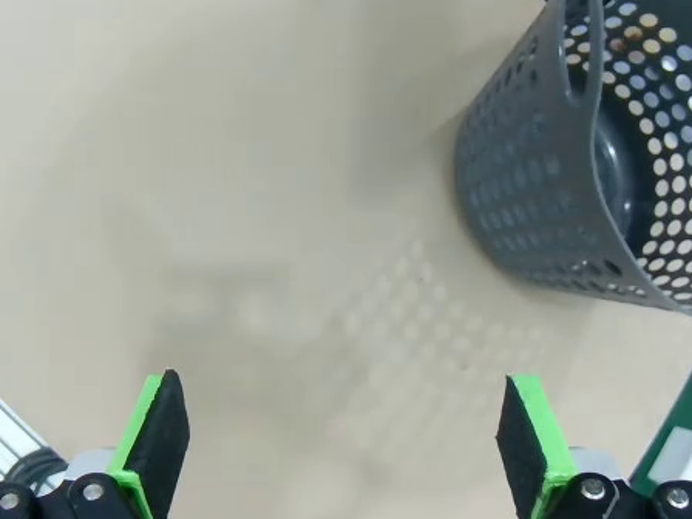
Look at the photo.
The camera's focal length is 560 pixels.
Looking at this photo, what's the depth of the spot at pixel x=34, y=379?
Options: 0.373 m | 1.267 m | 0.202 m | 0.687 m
0.373 m
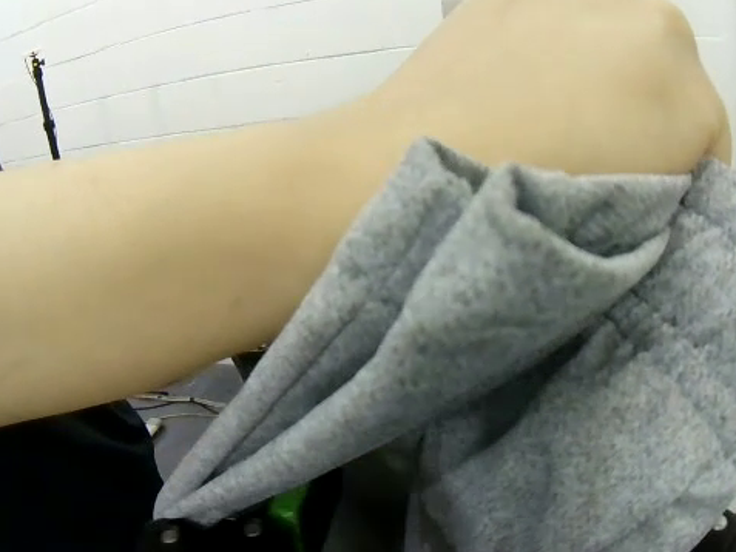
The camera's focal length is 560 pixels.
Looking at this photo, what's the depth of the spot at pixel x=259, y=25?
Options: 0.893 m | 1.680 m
1.680 m
